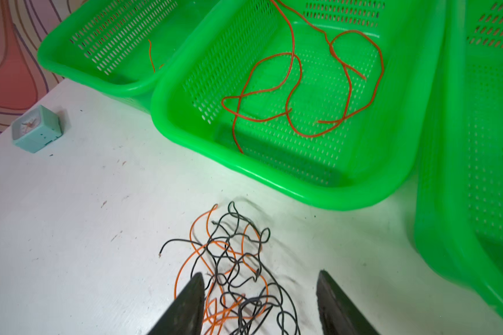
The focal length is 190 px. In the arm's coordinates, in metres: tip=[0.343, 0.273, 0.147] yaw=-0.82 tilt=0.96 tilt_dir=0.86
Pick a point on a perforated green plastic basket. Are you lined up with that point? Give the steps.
Perforated green plastic basket: at (480, 217)
Spot straight below the gripper: (273, 280)
Offset right in the image: about 0.220 m
Offset up in the image: about 0.054 m
Image right, in the arm's axes = (cos(yaw), sin(yaw)) = (cos(-0.82), sin(-0.82)) = (0.682, -0.731)
Image up, in the arm's axes = (-sin(yaw), cos(yaw)) = (0.731, 0.682)
Move = offset right * image right + offset up * image up = 0.220 * (0.682, -0.731) + 0.054 * (0.731, 0.682) = (0.190, -0.124) m
New position = tip + move = (0.343, 0.273) + (0.190, -0.124) = (0.533, 0.149) m
Distance to move = sqrt(0.190^2 + (-0.124)^2) = 0.227 m
Lined up (within 0.02 m)? 0.227 >= 0.02, so no
